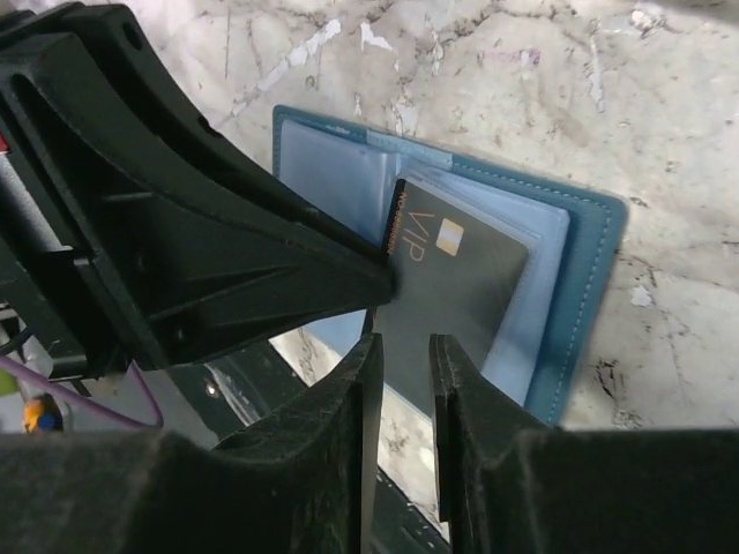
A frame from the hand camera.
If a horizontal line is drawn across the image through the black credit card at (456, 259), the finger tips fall below it.
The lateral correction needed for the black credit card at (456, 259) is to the right.
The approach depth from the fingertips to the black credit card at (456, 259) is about 36 mm.
